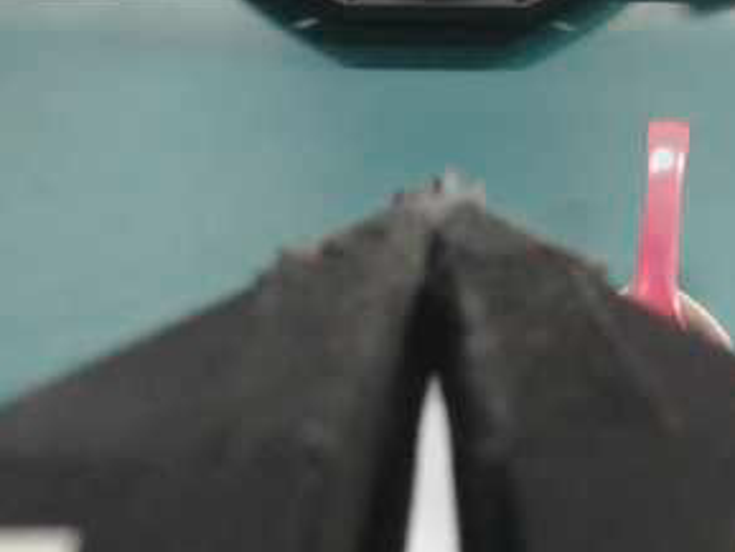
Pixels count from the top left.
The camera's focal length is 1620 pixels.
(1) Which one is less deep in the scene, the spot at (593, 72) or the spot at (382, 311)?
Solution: Of the spot at (593, 72) and the spot at (382, 311), the lower depth value goes to the spot at (382, 311).
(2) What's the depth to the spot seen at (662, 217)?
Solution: The estimated depth of the spot seen at (662, 217) from the camera is 50 centimeters.
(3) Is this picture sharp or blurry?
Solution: The picture is blurry and low in detail, with the dark shapes in the foreground looking especially soft.
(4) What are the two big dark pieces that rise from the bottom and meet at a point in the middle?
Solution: The gripper's fingers
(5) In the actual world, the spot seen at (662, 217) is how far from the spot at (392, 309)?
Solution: A straight line from the spot seen at (662, 217) to the spot at (392, 309) would be 42 centimeters long.
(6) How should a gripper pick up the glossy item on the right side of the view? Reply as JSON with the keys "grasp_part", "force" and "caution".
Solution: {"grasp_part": "the narrow upright strip", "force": "gentle but firm", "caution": "the surface looks smooth and shiny, so it may slip"}
